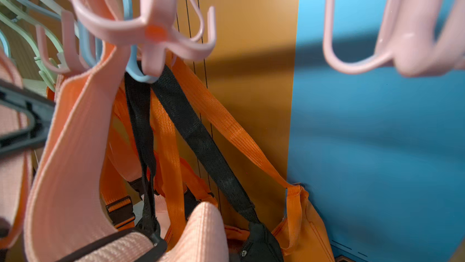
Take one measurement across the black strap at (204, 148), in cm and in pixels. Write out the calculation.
True size ≈ 2.4 cm
Opposite edges: (195, 154), (214, 143)
Size in pixels = sqrt((214 - 195)^2 + (154 - 143)^2) = 22 px
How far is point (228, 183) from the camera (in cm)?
23.8
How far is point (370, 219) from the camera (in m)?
0.32
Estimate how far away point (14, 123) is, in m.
0.10
